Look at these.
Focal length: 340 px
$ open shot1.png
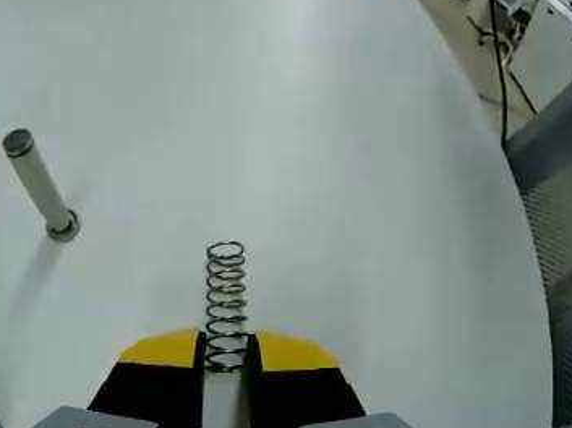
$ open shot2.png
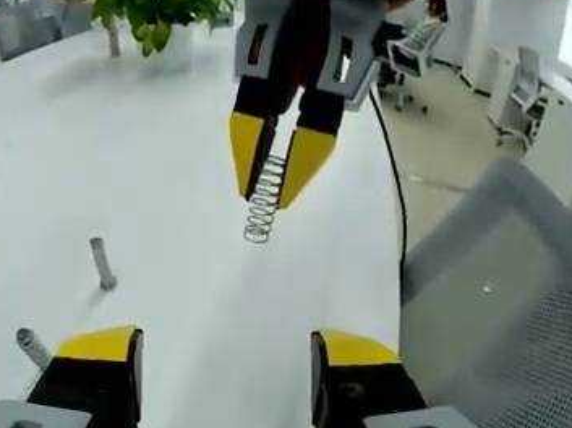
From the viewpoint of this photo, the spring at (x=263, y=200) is 0.19 m away.
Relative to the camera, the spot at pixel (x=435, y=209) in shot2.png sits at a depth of 1.82 m.
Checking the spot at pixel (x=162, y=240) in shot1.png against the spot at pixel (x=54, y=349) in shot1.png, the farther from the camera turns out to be the spot at pixel (x=162, y=240) in shot1.png.
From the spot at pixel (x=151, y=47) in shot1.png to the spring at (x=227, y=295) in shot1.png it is 0.20 m.
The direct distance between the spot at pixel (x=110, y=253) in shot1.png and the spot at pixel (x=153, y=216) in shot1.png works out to 0.03 m.
